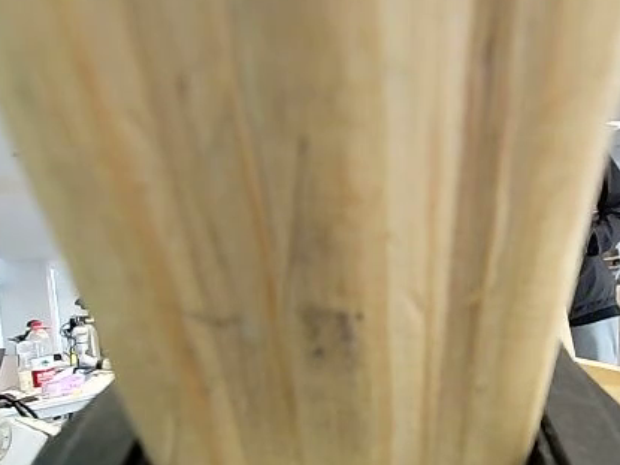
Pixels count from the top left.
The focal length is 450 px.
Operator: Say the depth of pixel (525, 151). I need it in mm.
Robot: About 43 mm
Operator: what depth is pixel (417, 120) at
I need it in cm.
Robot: About 4.1 cm
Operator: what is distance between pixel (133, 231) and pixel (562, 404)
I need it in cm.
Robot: About 5.8 cm
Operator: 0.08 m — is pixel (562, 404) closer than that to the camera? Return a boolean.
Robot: True
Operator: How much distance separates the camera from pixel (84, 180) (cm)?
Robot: About 4.3 cm
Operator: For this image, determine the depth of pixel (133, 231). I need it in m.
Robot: About 0.045 m
